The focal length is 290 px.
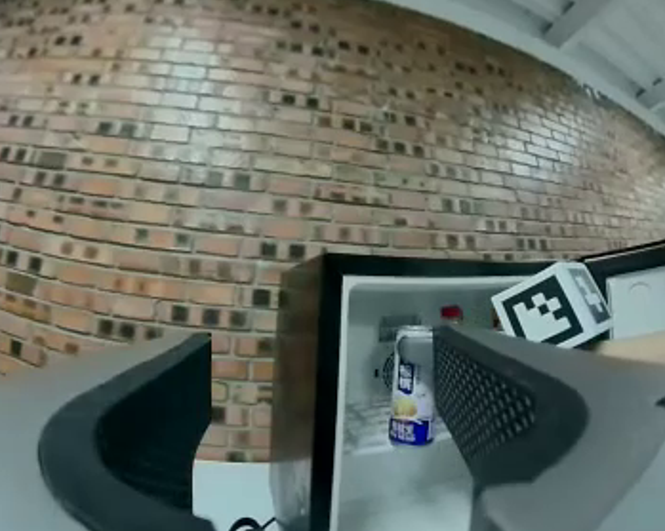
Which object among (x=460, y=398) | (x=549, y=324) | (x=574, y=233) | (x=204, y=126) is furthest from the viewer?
(x=574, y=233)

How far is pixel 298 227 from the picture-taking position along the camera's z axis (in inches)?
31.01

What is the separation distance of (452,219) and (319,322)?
0.785 meters

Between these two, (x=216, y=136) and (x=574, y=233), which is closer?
(x=216, y=136)

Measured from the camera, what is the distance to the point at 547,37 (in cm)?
139.2

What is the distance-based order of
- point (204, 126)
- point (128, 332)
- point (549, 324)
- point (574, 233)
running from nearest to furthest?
1. point (549, 324)
2. point (128, 332)
3. point (204, 126)
4. point (574, 233)

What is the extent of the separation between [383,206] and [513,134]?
79.5 centimetres

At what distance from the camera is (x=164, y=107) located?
2.327 ft

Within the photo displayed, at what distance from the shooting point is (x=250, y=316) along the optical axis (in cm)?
74.0

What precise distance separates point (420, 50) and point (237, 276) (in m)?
1.177

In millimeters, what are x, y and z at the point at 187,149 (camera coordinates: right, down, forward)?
(-421, -317, 722)

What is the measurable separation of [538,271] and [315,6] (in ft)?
4.105

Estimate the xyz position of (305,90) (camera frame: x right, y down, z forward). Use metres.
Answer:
(-0.090, -0.577, 0.830)

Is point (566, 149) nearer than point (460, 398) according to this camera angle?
No

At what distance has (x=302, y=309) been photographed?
1.209 ft

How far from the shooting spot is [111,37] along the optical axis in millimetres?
657

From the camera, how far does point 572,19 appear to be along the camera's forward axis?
117.2 cm

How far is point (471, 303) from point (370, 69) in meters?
0.891

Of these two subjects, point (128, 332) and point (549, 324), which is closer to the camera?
point (549, 324)

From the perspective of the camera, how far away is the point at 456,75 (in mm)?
1028

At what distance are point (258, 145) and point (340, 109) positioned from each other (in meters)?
0.311

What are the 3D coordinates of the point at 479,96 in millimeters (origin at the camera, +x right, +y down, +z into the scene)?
(672, -723, 1048)

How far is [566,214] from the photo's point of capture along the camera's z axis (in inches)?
43.74
